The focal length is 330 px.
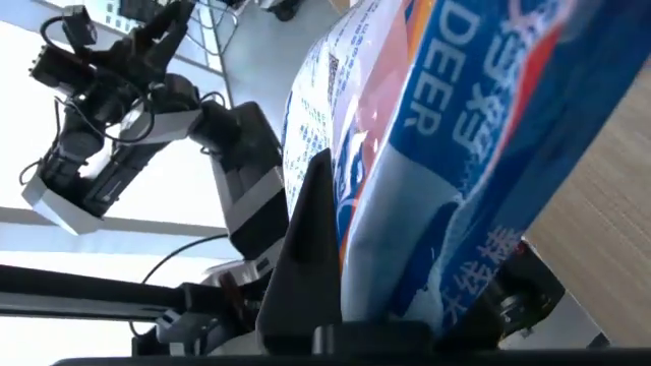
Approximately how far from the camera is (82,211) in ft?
2.034

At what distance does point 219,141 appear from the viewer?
0.613 metres

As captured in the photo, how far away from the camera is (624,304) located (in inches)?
10.76

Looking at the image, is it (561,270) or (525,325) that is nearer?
(561,270)

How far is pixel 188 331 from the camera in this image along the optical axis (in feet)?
1.365

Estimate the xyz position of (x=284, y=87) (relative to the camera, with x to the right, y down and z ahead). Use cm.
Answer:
(-27.2, -63.8, 224.5)

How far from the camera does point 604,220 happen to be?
29.1 cm

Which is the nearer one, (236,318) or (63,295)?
(63,295)

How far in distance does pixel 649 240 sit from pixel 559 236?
6.1 cm

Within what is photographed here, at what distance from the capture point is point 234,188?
596 millimetres

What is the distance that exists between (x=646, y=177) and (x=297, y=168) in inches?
12.39

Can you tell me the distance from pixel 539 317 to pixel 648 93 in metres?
0.679

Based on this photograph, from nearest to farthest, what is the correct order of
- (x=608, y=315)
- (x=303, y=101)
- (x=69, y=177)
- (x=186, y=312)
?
(x=303, y=101) → (x=608, y=315) → (x=186, y=312) → (x=69, y=177)

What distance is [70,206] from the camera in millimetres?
608

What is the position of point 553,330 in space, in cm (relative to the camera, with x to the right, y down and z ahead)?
(53.1, 34.5, 76.1)

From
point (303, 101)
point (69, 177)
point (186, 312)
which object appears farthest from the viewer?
point (69, 177)

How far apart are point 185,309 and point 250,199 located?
0.667ft

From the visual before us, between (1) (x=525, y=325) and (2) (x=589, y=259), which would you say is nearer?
(2) (x=589, y=259)

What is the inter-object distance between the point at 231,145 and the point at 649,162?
56.8 centimetres

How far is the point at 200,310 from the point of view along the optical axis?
402mm

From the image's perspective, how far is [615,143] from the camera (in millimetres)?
296

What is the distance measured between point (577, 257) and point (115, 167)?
0.682m

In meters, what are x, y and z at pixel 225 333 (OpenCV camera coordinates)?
(-0.130, 0.200, 0.434)
